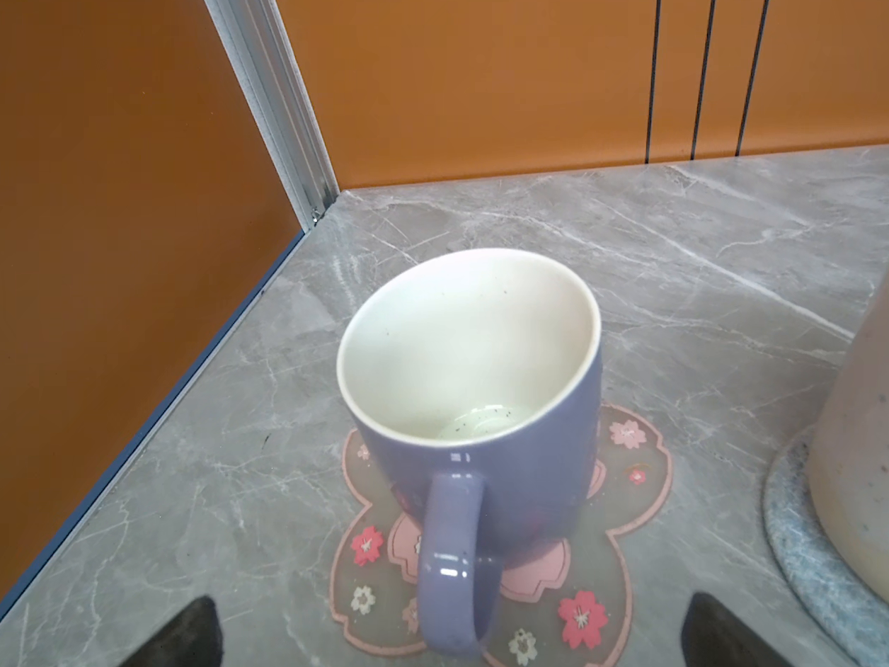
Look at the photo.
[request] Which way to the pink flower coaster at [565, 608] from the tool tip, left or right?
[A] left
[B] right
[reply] [B] right
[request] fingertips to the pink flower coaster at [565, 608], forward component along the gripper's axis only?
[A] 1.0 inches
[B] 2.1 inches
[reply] [B] 2.1 inches
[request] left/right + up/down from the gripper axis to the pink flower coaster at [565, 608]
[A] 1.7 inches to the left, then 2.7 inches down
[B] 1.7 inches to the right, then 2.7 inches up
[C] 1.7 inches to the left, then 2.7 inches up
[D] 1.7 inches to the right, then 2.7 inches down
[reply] [D] 1.7 inches to the right, then 2.7 inches down
